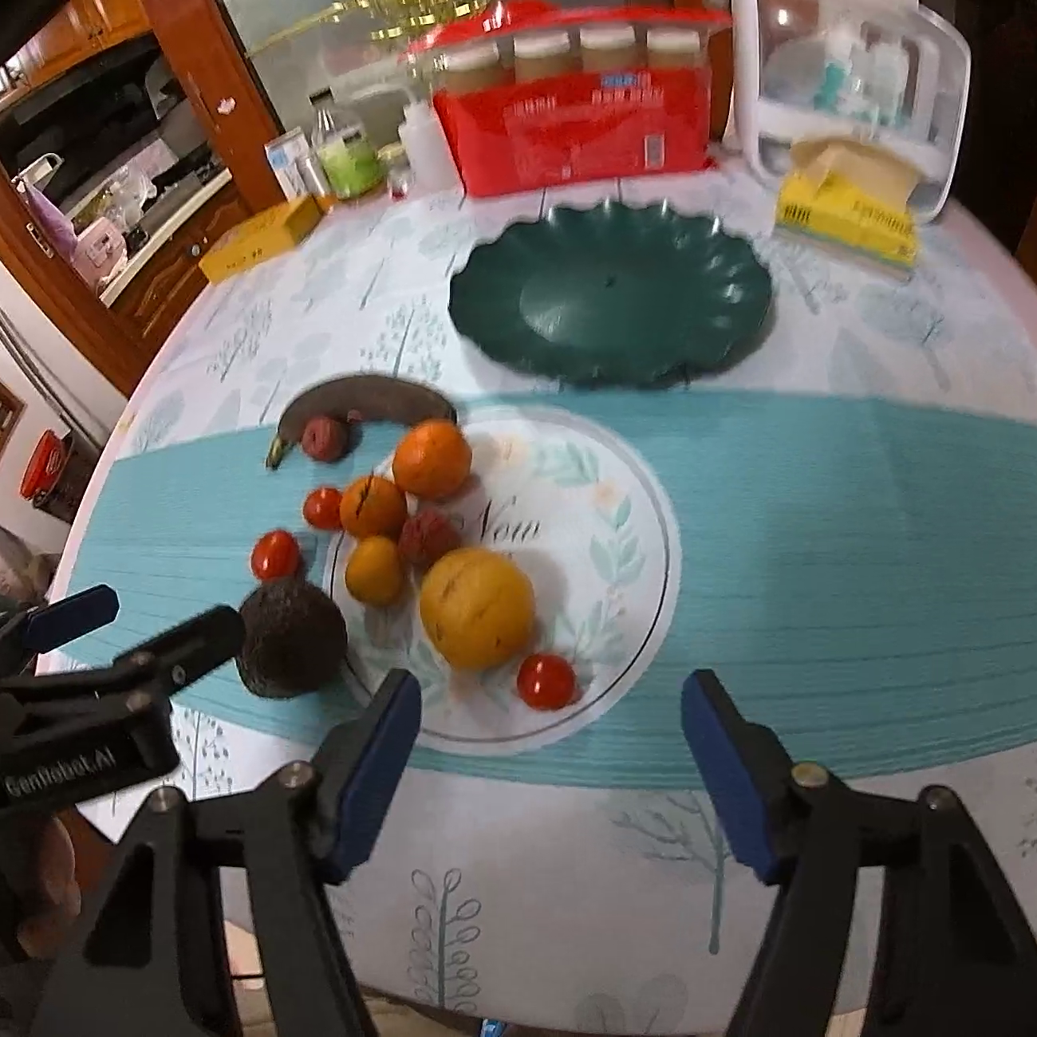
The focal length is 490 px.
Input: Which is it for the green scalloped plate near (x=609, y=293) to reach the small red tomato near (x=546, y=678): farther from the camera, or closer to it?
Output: Closer.
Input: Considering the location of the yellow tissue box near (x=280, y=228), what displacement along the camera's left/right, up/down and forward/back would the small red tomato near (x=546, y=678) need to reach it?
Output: Left: 0.36 metres, then up: 0.48 metres, then forward: 0.26 metres.
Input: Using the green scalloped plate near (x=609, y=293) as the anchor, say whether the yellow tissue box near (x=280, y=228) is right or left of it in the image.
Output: Left.
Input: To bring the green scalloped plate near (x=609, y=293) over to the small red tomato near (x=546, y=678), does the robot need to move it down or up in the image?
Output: Down.
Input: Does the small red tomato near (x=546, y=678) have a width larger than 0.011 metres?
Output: Yes.
